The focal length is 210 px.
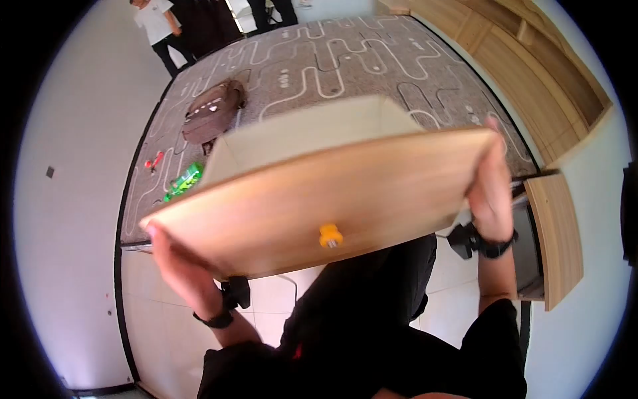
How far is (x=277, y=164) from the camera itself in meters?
0.149

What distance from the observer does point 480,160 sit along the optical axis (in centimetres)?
17.6

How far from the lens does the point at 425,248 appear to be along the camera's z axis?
52.0 centimetres

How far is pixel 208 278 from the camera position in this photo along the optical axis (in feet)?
0.747

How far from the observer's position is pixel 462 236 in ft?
0.822

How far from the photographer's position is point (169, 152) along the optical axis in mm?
751

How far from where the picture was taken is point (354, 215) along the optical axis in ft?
0.725
